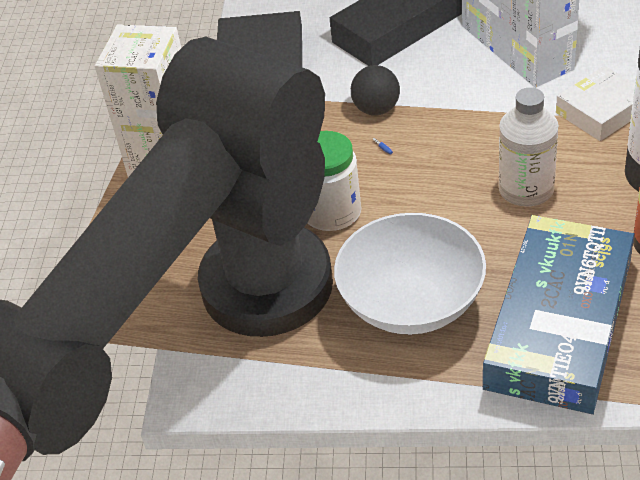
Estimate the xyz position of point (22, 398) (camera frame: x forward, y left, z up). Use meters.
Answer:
(1.012, 0.260, -0.139)

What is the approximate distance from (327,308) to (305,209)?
137 millimetres

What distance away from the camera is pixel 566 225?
1.221 m

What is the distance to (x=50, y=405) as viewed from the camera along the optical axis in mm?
1030

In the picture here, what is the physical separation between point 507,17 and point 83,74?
1585mm

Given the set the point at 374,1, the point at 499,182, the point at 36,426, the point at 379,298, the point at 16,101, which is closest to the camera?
the point at 36,426

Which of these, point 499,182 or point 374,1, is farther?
point 374,1

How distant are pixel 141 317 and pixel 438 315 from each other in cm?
31.9

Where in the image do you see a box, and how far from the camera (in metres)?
[598, 103], 1.372 metres

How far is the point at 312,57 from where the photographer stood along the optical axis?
5.042ft

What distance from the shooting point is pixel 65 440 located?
1068mm

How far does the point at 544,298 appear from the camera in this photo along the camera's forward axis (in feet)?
3.791

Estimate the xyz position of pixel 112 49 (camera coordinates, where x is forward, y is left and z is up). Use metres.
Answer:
(1.268, 0.227, 0.209)

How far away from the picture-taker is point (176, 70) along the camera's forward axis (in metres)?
1.068

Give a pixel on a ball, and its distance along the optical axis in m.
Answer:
(375, 90), 1.396 m

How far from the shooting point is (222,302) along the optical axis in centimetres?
120.6

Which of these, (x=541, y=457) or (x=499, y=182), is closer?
(x=499, y=182)

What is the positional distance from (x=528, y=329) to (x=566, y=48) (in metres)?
0.453

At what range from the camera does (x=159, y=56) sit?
1250 mm
